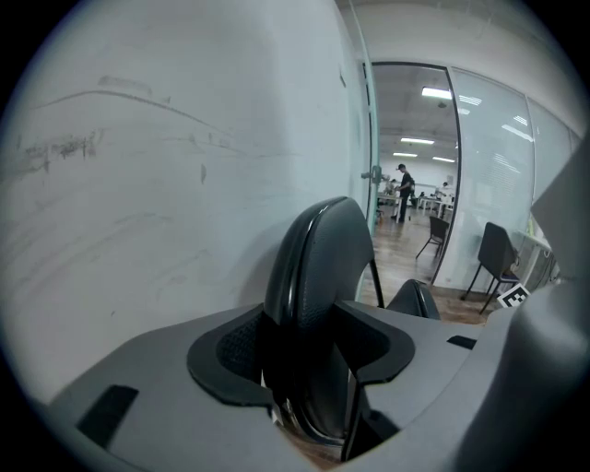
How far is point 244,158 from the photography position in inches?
4.87

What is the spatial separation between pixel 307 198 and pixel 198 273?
8.50 inches

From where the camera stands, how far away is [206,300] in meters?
0.107

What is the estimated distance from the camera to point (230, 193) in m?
0.118

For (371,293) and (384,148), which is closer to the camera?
(371,293)

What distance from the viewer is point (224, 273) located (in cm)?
12.5

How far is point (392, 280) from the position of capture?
52.79 inches

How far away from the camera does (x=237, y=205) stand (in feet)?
0.419

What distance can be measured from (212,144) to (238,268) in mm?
121

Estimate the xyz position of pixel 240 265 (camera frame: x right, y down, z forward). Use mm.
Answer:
(-61, 32, 142)

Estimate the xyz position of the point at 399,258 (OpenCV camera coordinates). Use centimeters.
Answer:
(149.0, 33.6, 174.2)

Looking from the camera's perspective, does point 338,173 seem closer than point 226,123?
No

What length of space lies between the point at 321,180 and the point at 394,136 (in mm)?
6324

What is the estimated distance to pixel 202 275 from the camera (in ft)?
0.339

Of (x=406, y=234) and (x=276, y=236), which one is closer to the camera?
(x=276, y=236)

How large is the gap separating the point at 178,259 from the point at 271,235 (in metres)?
0.114

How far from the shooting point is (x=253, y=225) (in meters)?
0.153
